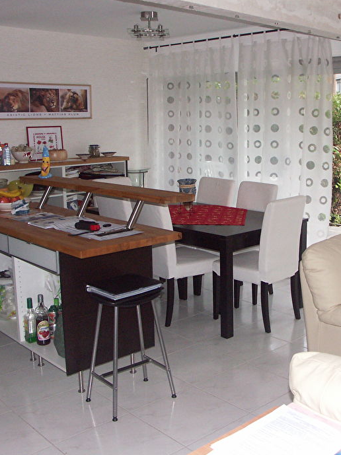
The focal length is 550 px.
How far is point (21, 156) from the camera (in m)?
5.382
